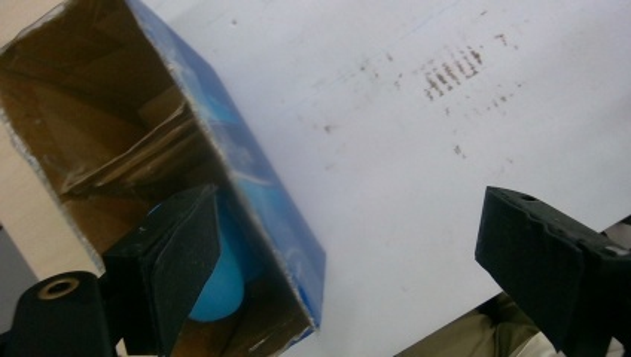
Could you figure out which of pixel (593,20) and pixel (140,192) is farther away? pixel (593,20)
Guess how far pixel (325,152) is from the lens. Report lengths in millimetres. Digits only. 356
Out of pixel (151,148) and pixel (500,325), which one is the farther away? pixel (500,325)
If you measured straight from pixel (500,325) to pixel (593,20) with a ruler, what would you get in millimetres? Digits only. 456
Which of pixel (325,332) or pixel (179,82) is the shorter distance from the camera? pixel (179,82)
Measure how far pixel (151,148) and pixel (325,152) are from each other. Report lengths in millimetres. Digits only. 185
